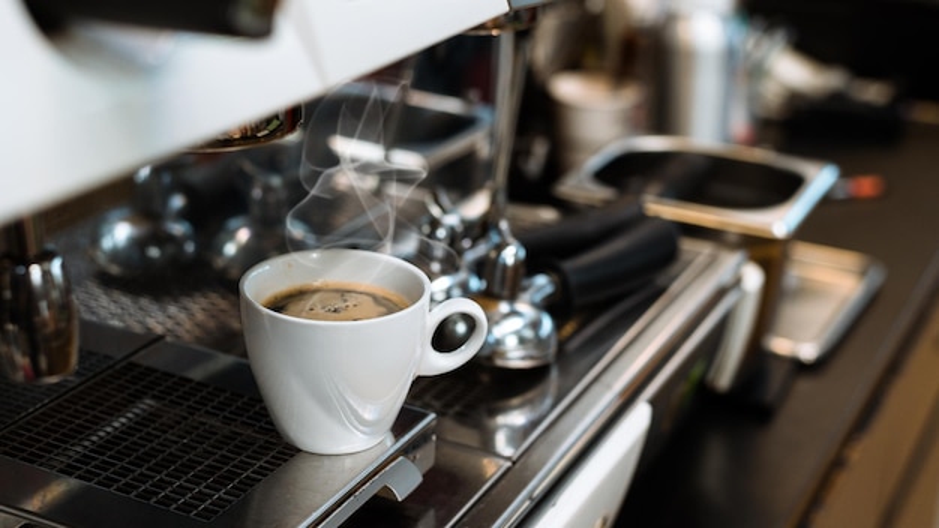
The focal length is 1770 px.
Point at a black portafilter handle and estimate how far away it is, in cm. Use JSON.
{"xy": [615, 264], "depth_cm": 99.2}
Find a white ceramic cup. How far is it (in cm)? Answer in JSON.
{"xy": [345, 354], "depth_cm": 73.8}
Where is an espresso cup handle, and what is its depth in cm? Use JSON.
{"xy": [462, 351], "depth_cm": 80.1}
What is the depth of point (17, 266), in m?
0.608
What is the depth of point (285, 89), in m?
0.611
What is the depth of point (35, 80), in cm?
54.4
